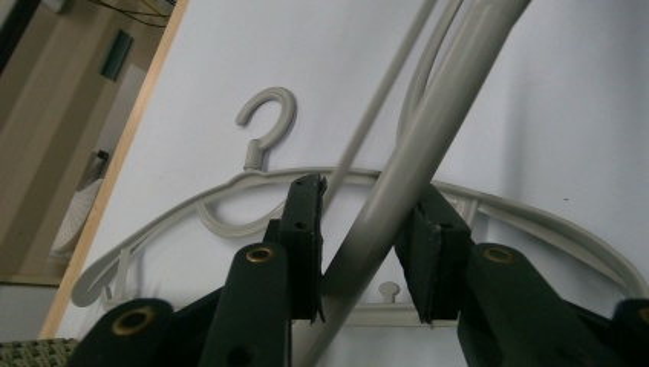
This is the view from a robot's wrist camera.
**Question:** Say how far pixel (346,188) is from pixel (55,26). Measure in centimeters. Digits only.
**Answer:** 145.0

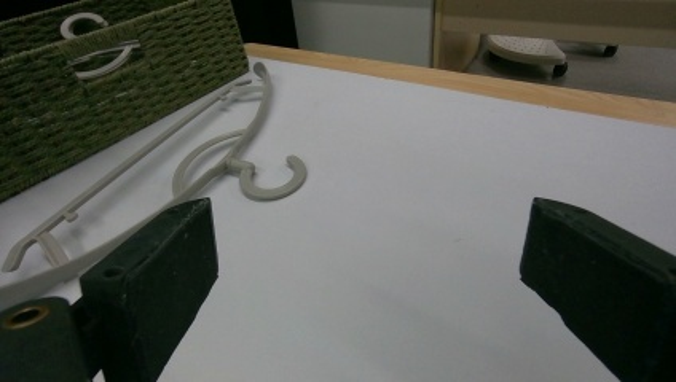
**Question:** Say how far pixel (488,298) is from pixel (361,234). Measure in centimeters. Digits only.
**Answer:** 9.8

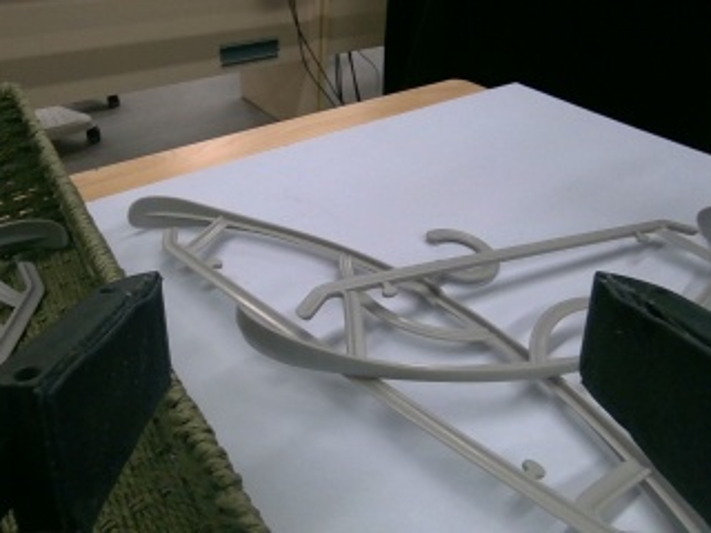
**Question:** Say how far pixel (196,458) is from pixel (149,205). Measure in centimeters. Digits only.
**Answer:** 28.7

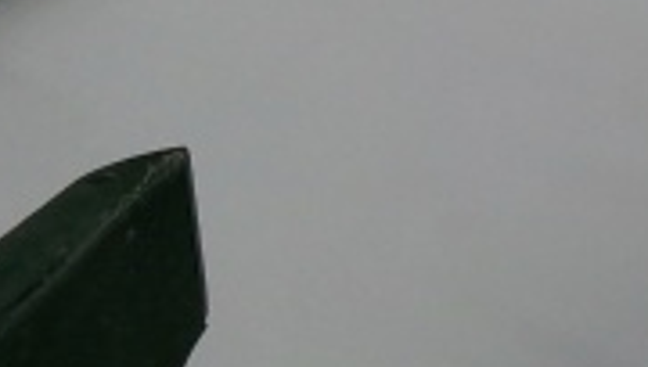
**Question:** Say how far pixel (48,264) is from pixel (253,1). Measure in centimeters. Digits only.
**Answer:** 34.2

